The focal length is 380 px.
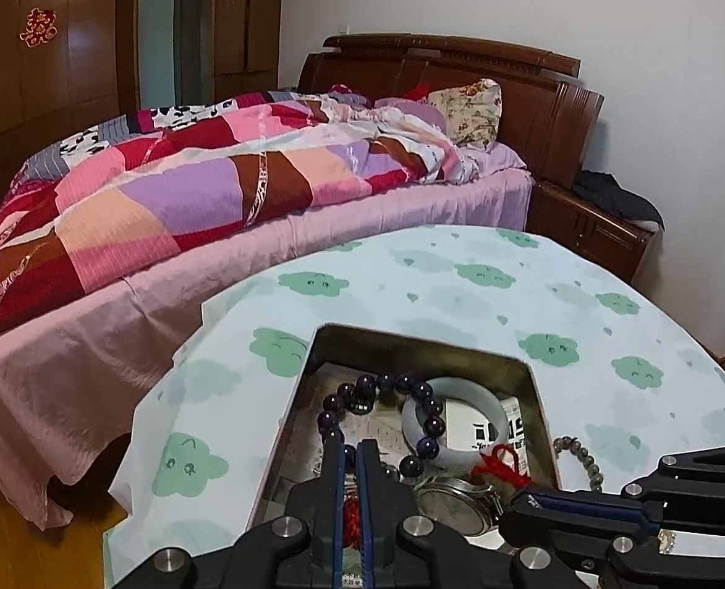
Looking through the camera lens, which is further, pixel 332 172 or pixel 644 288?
pixel 644 288

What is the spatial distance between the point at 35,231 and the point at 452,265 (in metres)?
0.836

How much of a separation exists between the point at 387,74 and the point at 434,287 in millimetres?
2046

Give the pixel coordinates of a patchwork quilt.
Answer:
(231, 186)

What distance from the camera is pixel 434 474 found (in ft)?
0.641

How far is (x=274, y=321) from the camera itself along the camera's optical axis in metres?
0.304

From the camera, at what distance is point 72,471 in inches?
21.54

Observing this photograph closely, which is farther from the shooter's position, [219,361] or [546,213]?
[546,213]

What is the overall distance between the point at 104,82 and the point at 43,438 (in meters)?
2.772

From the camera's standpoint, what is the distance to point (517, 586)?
0.053m

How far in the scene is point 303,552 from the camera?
0.065 metres

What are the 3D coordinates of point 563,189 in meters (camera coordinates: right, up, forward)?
(0.839, 0.469, 1.405)

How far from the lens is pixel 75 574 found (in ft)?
1.598

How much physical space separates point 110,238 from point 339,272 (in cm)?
49.4

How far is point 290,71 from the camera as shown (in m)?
2.899

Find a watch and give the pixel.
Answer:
(457, 505)

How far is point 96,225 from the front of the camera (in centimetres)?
58.6

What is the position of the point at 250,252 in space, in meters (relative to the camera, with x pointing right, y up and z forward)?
(-0.225, 0.089, 0.749)

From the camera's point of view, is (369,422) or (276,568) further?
(369,422)

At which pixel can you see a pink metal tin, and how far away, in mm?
(533,398), 216 mm
